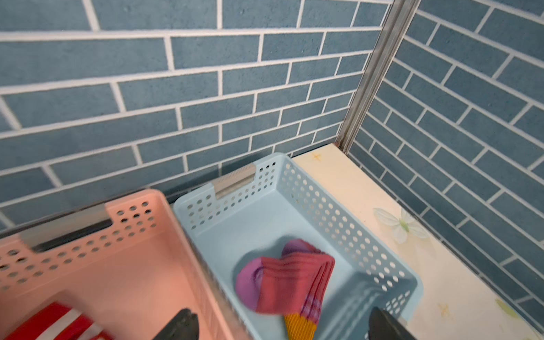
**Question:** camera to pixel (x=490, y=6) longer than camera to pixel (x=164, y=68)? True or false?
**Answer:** true

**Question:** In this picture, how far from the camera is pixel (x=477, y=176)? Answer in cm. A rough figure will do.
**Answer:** 42

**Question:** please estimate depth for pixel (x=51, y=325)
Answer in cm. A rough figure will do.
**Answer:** 27

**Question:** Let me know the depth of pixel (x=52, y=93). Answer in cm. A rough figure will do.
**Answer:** 24

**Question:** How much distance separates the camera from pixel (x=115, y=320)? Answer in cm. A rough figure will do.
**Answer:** 28

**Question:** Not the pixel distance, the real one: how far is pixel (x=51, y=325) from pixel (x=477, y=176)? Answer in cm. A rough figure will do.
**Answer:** 67

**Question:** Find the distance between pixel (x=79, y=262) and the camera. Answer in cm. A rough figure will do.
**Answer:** 31

